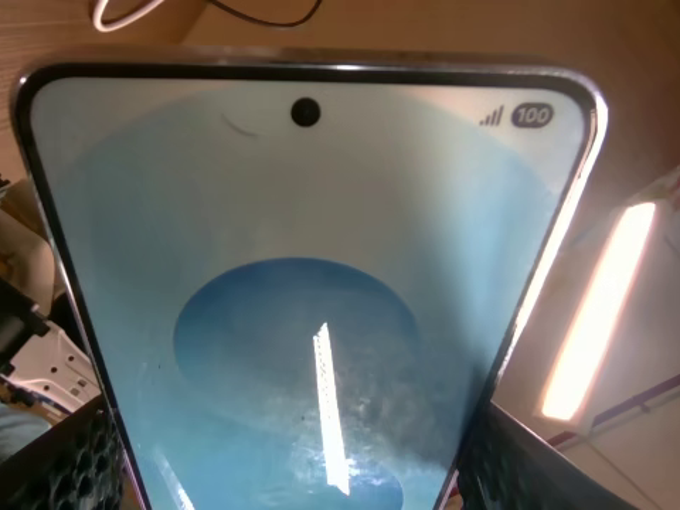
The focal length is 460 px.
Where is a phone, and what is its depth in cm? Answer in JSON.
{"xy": [309, 207], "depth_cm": 6.2}
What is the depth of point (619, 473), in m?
2.04
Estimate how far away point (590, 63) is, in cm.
74.6
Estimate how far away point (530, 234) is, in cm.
6.3
